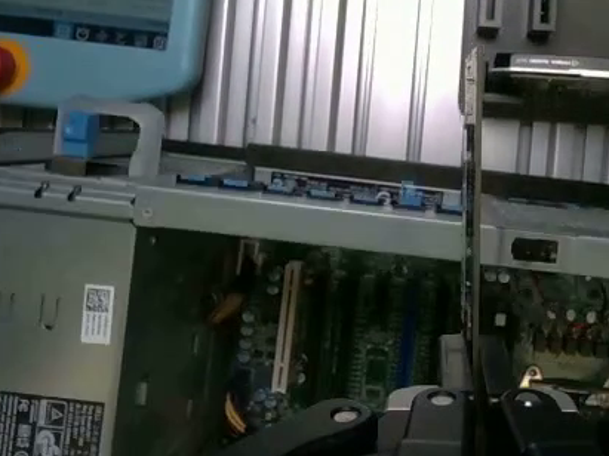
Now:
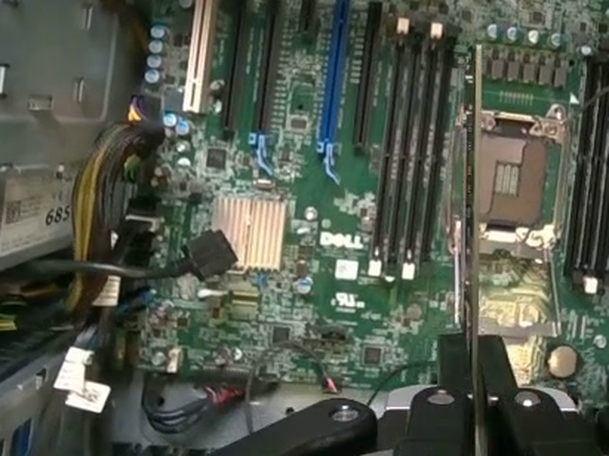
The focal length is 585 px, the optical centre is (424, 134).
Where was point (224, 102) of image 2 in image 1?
[307, 376]
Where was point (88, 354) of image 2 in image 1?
out of view
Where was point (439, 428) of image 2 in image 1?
on the gripper
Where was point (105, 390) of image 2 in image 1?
out of view
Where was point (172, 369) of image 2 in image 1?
out of view
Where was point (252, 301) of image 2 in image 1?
out of view
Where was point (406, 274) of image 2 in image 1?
out of view
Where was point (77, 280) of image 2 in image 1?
out of view
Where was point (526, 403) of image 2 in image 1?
on the gripper
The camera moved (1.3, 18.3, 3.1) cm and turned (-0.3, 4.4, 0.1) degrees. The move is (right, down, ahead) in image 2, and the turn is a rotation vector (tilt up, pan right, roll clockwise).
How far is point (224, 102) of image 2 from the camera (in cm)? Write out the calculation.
In image 1: (307, 376)
Lens distortion: small
Without the rotation = (307, 376) rotated by (0.3, -4.4, -0.1) degrees = (260, 377)
Parallax in y = 377 - 102 = 275 px
Pixels from centre = 377 - 134 = 243 px
Depth = (focal length * move down - pixels from centre * move ahead) / parallax = (585 * 18.3 - 243 * 3.1) / 275 = (10705.5 - 753.3) / 275 = 9952.2 / 275 = 36.2 cm
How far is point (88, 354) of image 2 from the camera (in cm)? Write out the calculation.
In image 1: out of view, so can't triangulate
Depth by eye ~ 30.3 cm
